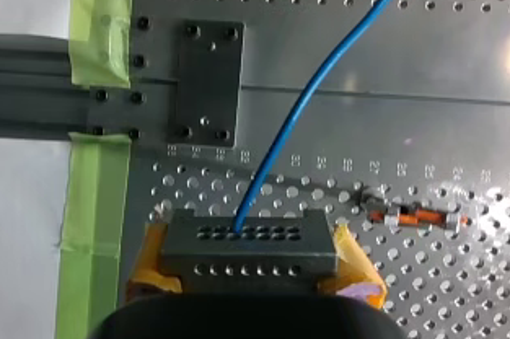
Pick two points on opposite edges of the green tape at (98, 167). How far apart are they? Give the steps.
True span ≈ 4.8 cm
Opposite edges: (63, 242), (119, 247)
Apparent span = √((119 - 63)² + (247 - 242)²) = 56 px
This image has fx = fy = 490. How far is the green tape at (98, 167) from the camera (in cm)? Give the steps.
Depth = focal length × true span / apparent span = 490 × 4.8 / 56 = 42.0 cm
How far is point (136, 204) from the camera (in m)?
0.398
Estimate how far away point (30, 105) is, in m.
0.419
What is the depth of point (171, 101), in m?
0.394
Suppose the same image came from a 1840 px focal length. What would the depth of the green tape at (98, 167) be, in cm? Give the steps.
Depth = focal length × true span / apparent span = 1840 × 4.8 / 56 = 157.7 cm
